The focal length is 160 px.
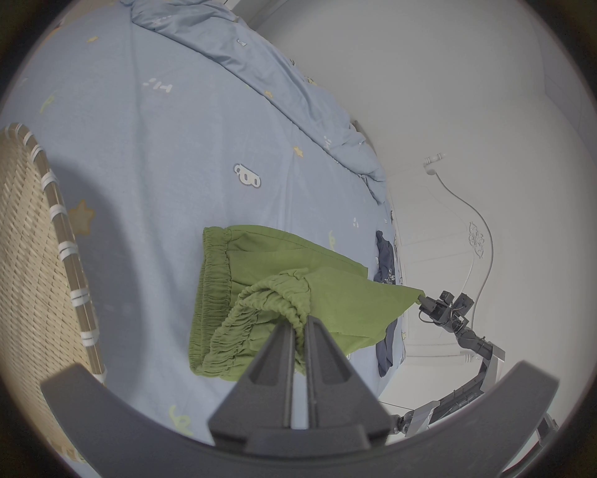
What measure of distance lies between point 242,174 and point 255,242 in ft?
0.379

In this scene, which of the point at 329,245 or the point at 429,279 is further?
the point at 429,279

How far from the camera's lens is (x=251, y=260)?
20.1 centimetres

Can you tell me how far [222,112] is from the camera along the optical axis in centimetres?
22.7

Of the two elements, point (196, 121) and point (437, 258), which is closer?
point (196, 121)

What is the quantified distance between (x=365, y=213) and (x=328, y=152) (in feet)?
0.994

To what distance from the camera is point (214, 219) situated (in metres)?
0.192

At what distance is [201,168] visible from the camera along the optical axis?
18.9 centimetres

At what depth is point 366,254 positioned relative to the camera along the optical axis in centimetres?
55.3

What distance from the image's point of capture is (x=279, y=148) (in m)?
0.323

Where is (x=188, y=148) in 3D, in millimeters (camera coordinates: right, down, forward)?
(-151, -124, 177)

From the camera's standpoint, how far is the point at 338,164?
1.853 feet

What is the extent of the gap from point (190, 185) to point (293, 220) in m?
0.185

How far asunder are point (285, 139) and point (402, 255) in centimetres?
105.3

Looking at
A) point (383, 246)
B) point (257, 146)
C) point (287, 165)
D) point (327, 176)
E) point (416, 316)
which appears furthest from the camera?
point (416, 316)

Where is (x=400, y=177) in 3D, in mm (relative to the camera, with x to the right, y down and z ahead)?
(848, -504, 1142)

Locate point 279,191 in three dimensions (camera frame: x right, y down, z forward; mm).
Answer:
(-35, -89, 294)

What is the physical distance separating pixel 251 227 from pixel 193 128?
0.589 ft

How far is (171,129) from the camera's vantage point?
15.9 centimetres

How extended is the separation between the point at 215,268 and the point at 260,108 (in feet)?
1.203

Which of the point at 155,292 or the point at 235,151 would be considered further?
the point at 235,151

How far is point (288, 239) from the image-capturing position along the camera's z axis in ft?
0.876

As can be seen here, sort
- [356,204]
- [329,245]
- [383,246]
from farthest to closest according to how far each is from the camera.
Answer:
[383,246], [356,204], [329,245]
